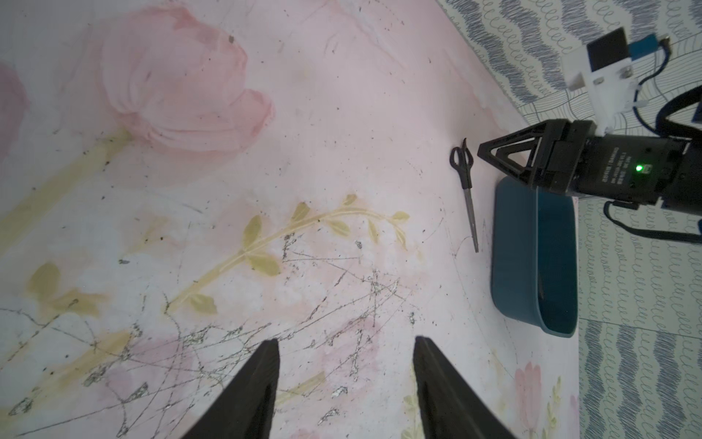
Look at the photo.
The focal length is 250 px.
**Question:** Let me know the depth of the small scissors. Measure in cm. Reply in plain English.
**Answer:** About 37 centimetres.

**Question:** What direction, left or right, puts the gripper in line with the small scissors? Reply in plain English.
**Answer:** I'd say right.

